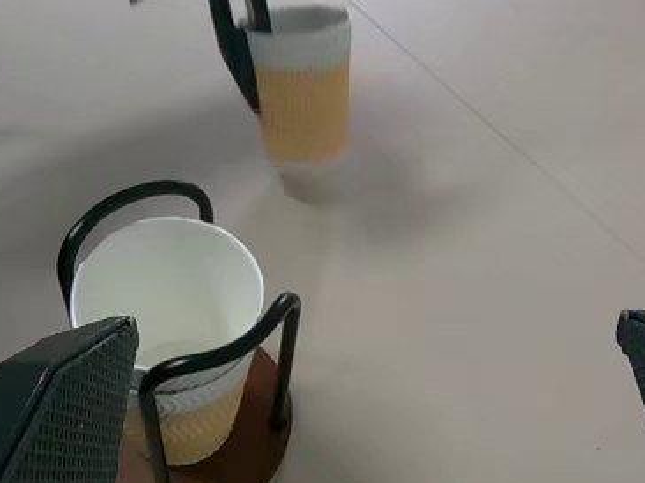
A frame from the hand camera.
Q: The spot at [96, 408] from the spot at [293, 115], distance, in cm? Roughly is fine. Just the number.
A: 32
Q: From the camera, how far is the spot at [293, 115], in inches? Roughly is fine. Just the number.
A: 15
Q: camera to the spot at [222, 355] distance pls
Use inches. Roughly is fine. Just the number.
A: 9
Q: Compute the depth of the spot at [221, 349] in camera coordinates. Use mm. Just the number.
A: 225
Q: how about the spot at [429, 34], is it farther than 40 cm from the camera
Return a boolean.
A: True
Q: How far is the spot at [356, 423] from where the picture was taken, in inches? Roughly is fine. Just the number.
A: 14
